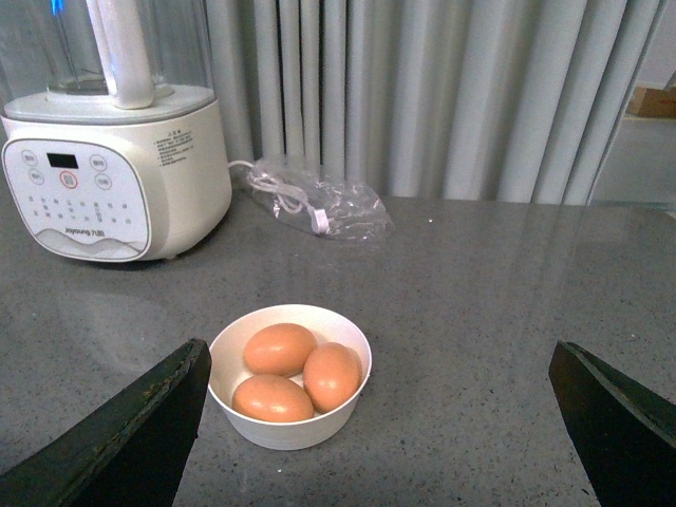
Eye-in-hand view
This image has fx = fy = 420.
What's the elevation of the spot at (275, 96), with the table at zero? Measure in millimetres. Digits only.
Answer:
149
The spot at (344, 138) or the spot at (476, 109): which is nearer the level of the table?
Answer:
spot at (344, 138)
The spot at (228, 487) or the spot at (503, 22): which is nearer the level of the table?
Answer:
spot at (228, 487)
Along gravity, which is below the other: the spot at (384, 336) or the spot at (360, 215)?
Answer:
spot at (384, 336)
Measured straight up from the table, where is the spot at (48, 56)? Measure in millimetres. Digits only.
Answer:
219
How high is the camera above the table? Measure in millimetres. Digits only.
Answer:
260
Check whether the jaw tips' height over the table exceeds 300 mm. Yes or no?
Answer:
no
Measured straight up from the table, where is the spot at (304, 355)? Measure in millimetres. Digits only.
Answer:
32
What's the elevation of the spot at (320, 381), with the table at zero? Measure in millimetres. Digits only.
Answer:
39
